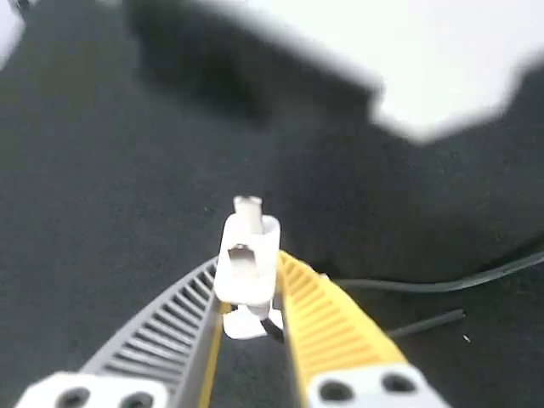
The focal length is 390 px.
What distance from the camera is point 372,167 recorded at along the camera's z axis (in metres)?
0.221

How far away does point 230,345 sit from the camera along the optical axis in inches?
8.47

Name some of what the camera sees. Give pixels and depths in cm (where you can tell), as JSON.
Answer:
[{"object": "plug", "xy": [245, 256], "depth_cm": 10.3}, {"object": "cord", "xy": [442, 285]}]

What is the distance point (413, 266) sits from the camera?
19.6 centimetres

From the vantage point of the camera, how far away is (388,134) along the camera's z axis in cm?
22.5

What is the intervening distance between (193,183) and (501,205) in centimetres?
17.9

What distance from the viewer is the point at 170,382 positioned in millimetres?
73

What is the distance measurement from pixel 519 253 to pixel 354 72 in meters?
0.139

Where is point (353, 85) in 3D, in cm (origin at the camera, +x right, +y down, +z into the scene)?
(5.7, -7.2, 24.4)

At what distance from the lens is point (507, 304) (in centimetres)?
17.7

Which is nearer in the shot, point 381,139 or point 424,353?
point 424,353

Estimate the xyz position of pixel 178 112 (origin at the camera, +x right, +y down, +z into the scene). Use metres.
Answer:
(-0.062, -0.064, 0.286)

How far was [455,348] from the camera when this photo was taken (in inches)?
7.03

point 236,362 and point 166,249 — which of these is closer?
point 236,362

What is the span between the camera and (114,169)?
291mm

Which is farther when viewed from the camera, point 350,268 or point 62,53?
point 62,53

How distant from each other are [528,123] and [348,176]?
9.4 centimetres

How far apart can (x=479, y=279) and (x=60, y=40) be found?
39.7cm
